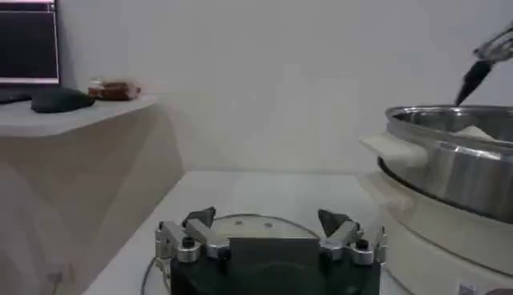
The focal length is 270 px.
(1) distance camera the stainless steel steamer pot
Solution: 29.2 cm.
